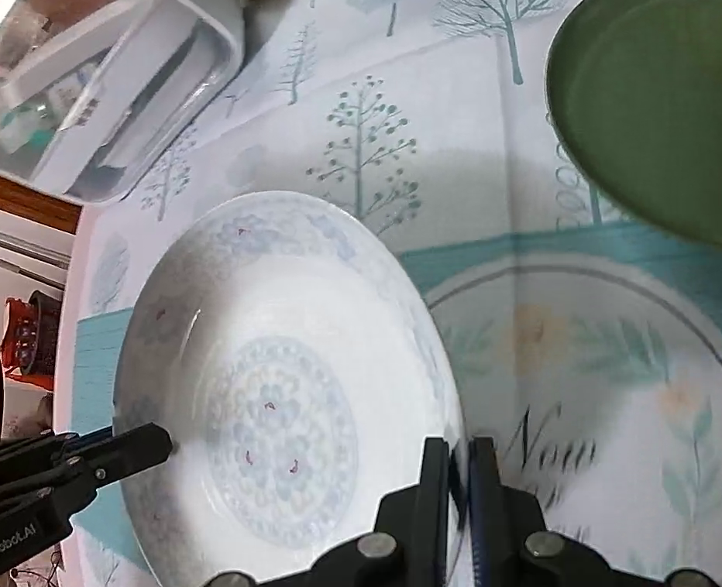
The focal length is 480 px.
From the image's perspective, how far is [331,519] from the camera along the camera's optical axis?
0.15 m

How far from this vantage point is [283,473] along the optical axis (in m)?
0.17

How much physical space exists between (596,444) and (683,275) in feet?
0.26

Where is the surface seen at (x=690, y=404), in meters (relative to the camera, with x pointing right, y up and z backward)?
(0.128, -0.043, -0.149)

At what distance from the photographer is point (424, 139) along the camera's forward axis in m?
0.26

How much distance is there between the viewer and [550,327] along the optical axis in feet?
0.63

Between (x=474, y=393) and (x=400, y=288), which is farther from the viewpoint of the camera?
(x=474, y=393)

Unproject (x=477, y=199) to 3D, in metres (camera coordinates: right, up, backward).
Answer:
(0.056, 0.047, -0.226)

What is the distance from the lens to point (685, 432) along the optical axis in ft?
0.48

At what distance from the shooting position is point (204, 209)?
1.193ft

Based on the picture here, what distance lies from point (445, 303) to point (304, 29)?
0.28 meters

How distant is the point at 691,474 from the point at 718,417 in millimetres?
26

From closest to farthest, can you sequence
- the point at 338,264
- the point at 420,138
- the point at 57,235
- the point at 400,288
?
1. the point at 400,288
2. the point at 338,264
3. the point at 420,138
4. the point at 57,235

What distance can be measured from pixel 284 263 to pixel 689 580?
0.16 metres

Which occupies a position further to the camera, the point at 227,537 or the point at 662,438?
the point at 227,537

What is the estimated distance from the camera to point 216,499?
0.18 metres

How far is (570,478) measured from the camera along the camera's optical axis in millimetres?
171

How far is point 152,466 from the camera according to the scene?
191 mm

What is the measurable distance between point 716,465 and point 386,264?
0.487ft

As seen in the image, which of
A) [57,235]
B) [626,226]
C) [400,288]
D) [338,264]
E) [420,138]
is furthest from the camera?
[57,235]

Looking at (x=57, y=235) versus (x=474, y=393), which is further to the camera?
(x=57, y=235)

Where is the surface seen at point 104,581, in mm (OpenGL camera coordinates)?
(-290, -286, -378)

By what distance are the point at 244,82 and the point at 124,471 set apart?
0.33 meters
